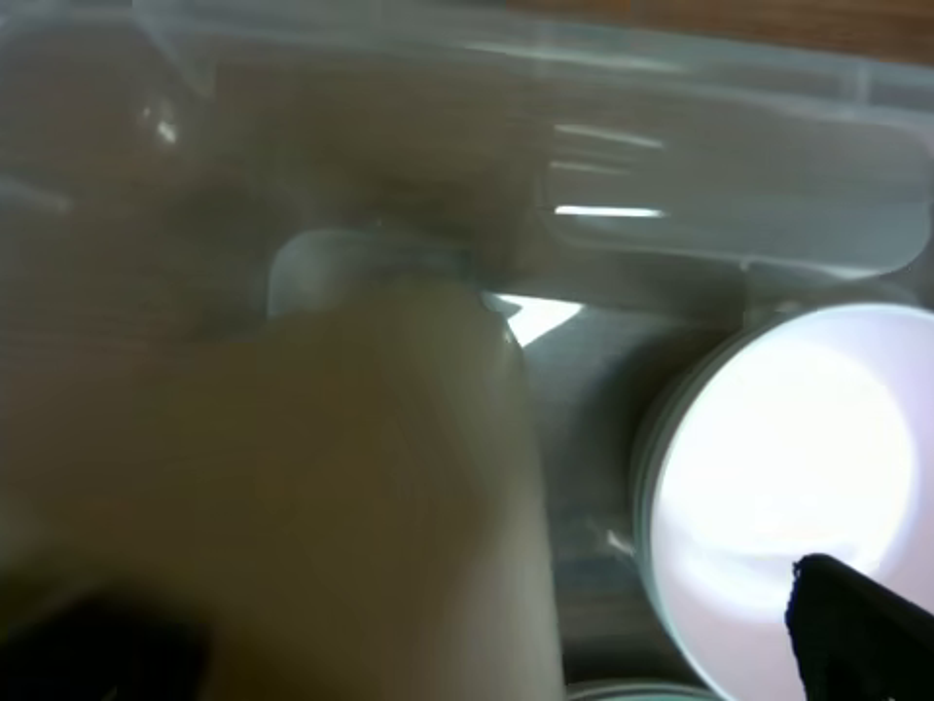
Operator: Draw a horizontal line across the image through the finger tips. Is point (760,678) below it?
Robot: yes
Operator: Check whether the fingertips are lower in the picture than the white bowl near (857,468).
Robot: yes
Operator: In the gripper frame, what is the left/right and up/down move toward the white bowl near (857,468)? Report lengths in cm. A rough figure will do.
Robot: right by 11; down by 4
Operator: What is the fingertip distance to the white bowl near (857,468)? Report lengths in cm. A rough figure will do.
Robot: 14
